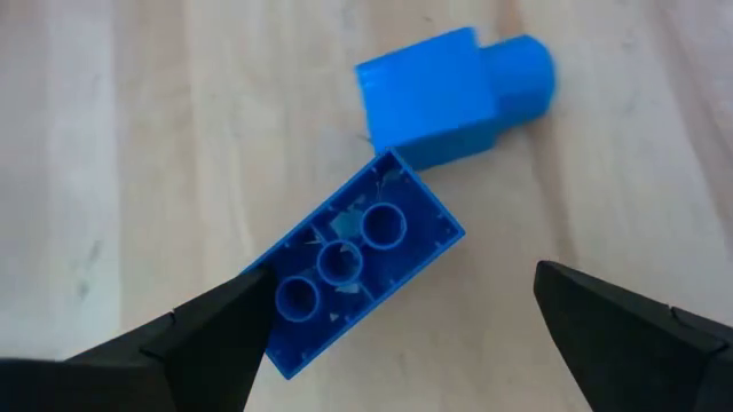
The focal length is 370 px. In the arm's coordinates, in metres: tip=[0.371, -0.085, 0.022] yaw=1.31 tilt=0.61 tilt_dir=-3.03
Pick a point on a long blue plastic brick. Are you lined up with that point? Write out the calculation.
Long blue plastic brick: at (356, 266)
Where the gripper would land, going straight down: (403, 274)
Gap right in the image ≈ -0.012 m
Gap up in the image ≈ 0.002 m
Image right, in the arm's axes = (cos(yaw), sin(yaw)) = (cos(1.31), sin(1.31)) = (0.258, 0.966)
Image up, in the arm's axes = (-sin(yaw), cos(yaw)) = (-0.966, 0.258)
Move = gap right * image right + gap up * image up = -0.012 * (0.258, 0.966) + 0.002 * (-0.966, 0.258) = (-0.005, -0.011) m
Goal = tip + move = (0.371, -0.085) + (-0.005, -0.011) = (0.366, -0.096) m
Distance to move = sqrt((-0.005)^2 + (-0.011)^2) = 0.012 m
Lined up (within 0.02 m)? 0.012 < 0.02, so yes
